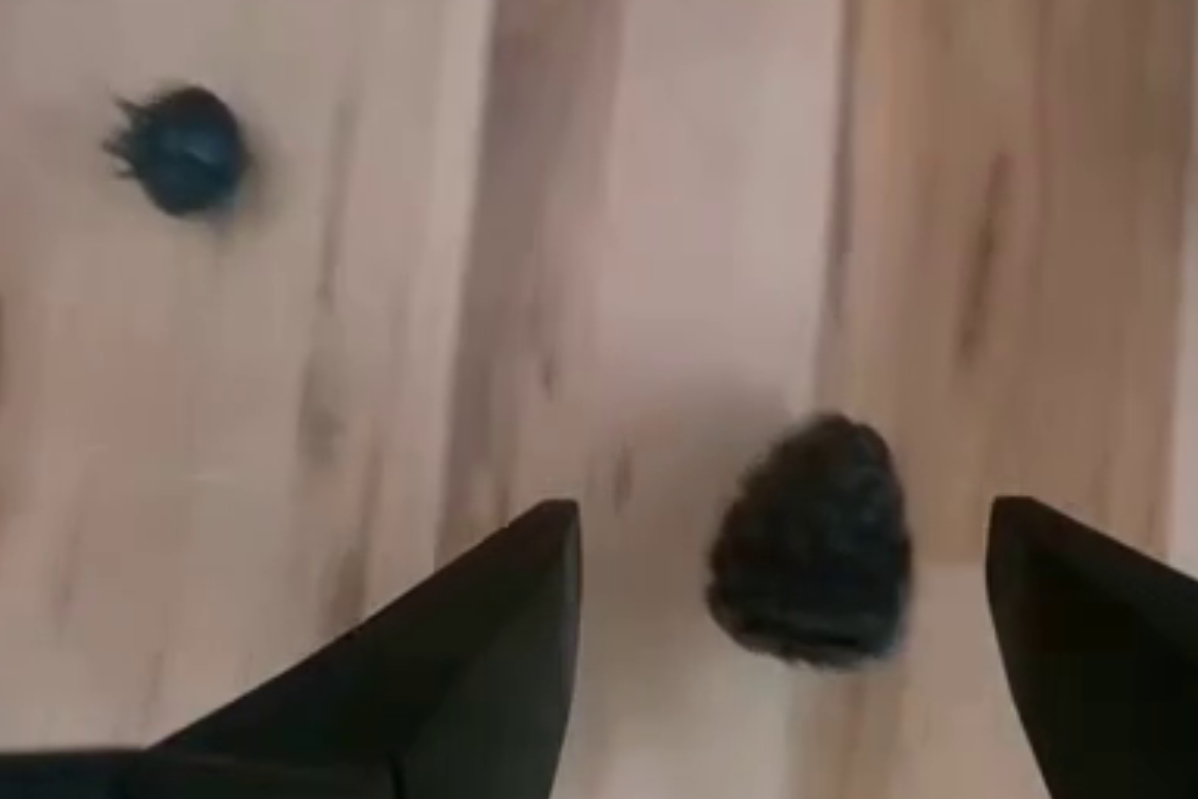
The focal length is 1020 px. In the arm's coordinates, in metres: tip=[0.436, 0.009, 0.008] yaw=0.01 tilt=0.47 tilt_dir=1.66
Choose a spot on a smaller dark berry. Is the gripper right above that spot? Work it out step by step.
Smaller dark berry: at (185, 148)
Going straight down, the gripper lands at: (802, 539)
Gap right in the image ≈ -0.073 m
Gap up in the image ≈ 0.045 m
Image right, in the arm's axes = (cos(yaw), sin(yaw)) = (cos(0.01), sin(0.01)) = (1.000, 0.010)
Image up, in the arm's axes = (-sin(yaw), cos(yaw)) = (-0.010, 1.000)
Move = gap right × image right + gap up × image up = -0.073 × (1.000, 0.010) + 0.045 × (-0.010, 1.000) = (-0.073, 0.044) m
New position = tip + move = (0.436, 0.009) + (-0.073, 0.044) = (0.363, 0.053) m
Distance to move = √((-0.073)² + 0.044²) = 0.085 m
Lined up (within 0.02 m)? 0.085 ≥ 0.02, so no
